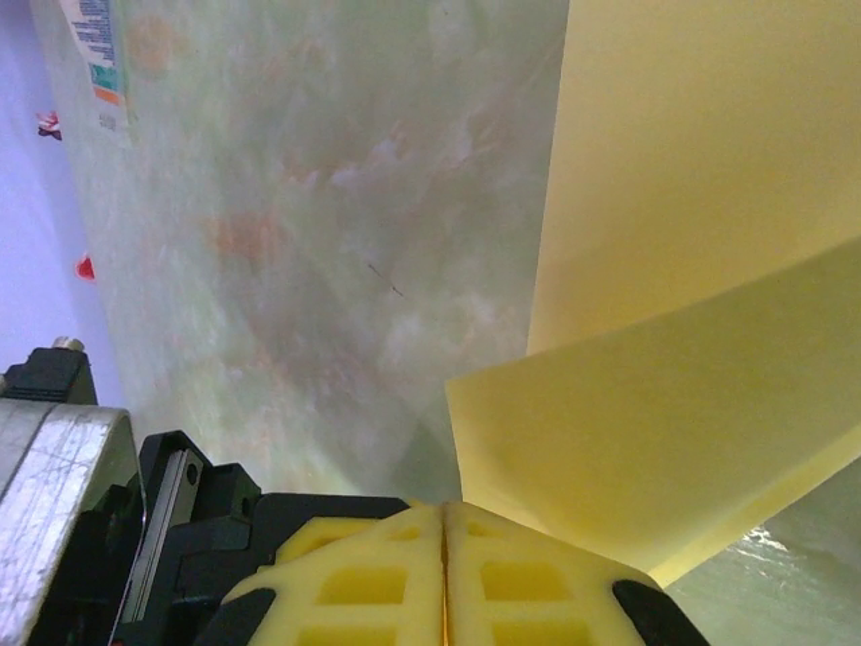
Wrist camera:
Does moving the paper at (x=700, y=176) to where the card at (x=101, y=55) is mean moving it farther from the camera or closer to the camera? Farther
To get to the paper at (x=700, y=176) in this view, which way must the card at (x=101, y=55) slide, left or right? Right
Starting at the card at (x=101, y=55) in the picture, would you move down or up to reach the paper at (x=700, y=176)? Down
